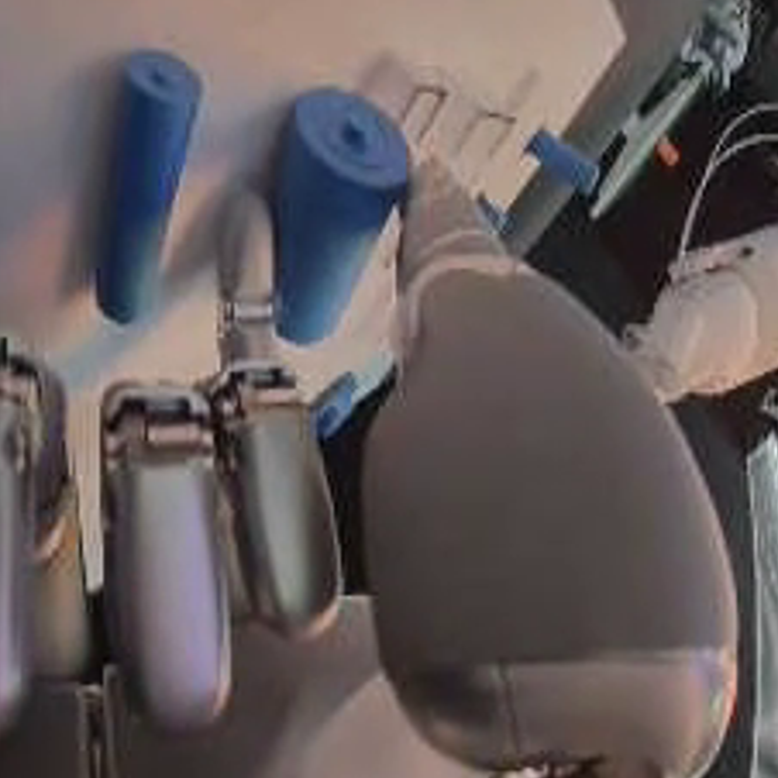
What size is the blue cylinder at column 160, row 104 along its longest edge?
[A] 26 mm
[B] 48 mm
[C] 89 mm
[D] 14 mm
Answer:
B
